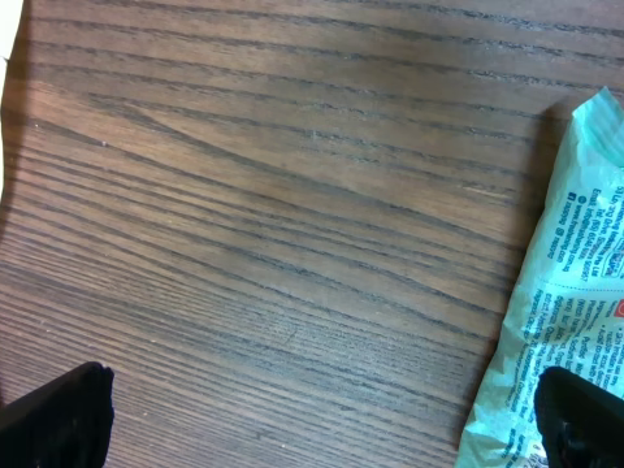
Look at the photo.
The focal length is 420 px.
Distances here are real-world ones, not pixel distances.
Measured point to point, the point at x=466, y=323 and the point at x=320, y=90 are 86 mm apart.
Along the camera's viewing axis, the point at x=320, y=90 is 123 mm out.
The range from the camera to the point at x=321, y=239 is 137 mm.
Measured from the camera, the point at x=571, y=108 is 109 mm away.
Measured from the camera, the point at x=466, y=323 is 135 mm away.
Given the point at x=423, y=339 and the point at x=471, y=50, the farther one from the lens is the point at x=423, y=339.
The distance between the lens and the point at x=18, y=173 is 156 mm.
